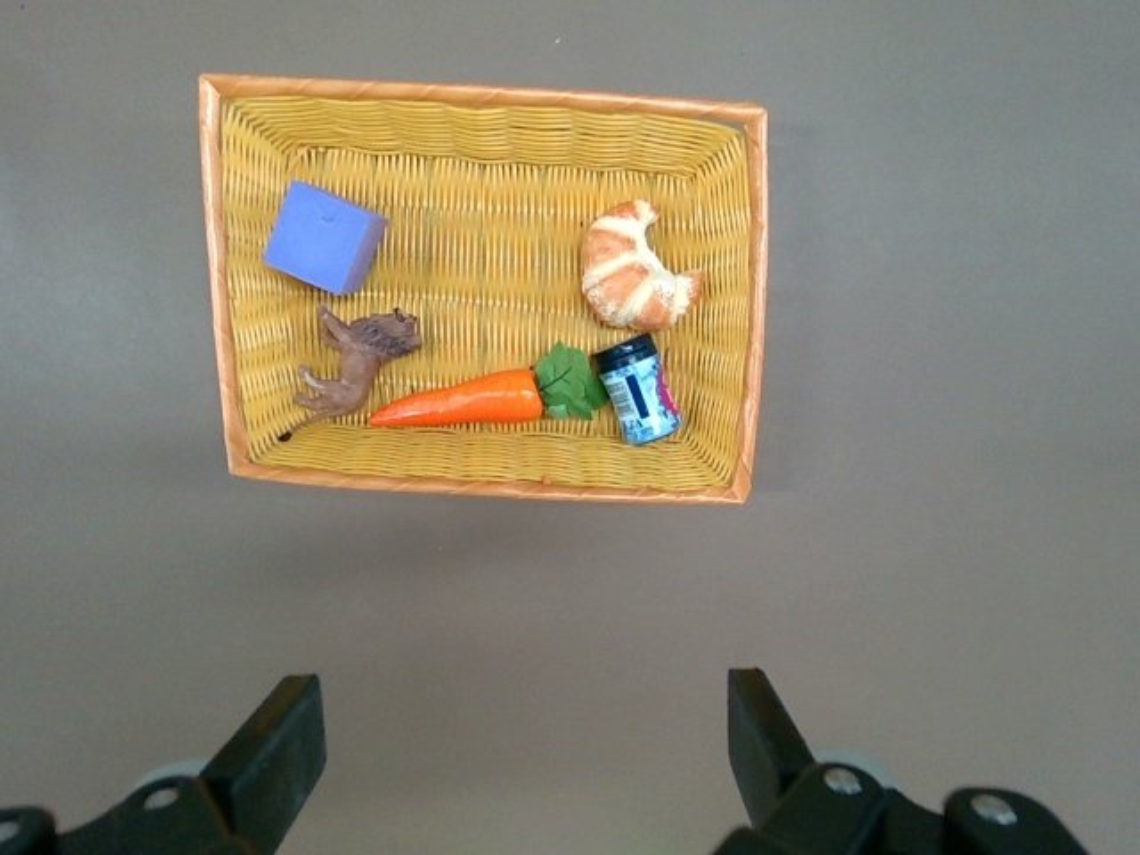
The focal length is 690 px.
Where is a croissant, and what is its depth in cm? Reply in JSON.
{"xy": [631, 293], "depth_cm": 51.0}
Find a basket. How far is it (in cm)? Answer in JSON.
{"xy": [488, 179], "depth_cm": 53.7}
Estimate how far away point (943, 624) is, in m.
0.60
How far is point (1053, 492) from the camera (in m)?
0.58
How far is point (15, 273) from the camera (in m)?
0.55
